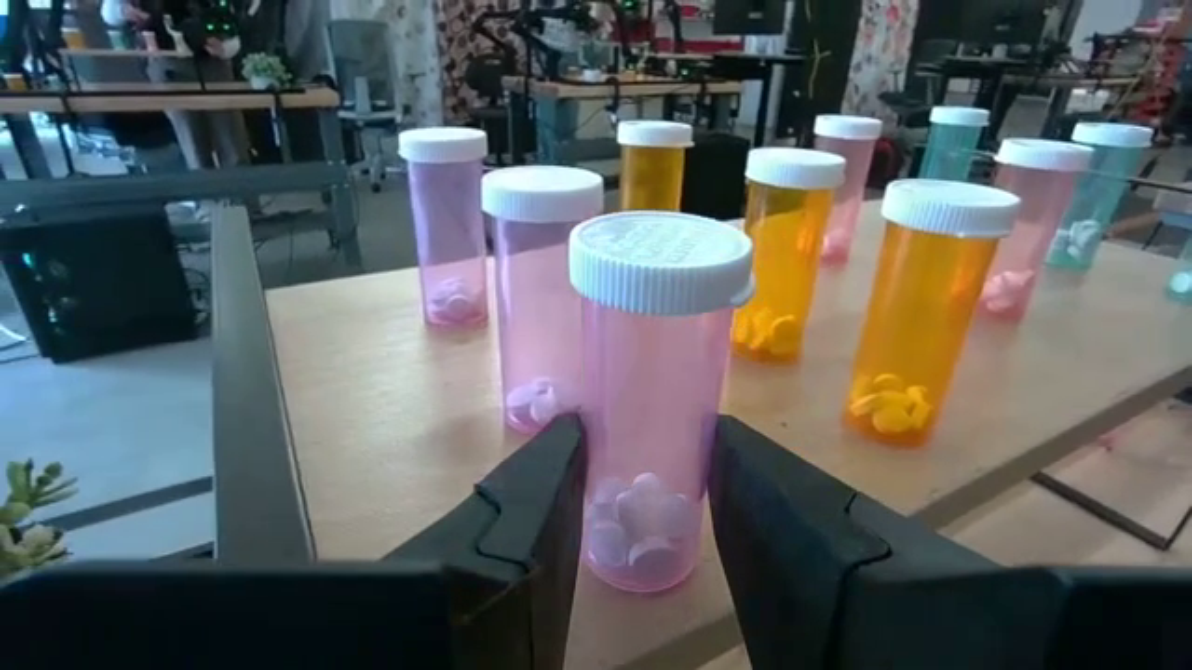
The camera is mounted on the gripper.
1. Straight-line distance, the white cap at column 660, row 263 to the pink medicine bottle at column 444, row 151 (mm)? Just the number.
120
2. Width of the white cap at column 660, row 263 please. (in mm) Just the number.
25
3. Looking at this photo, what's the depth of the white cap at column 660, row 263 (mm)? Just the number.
80
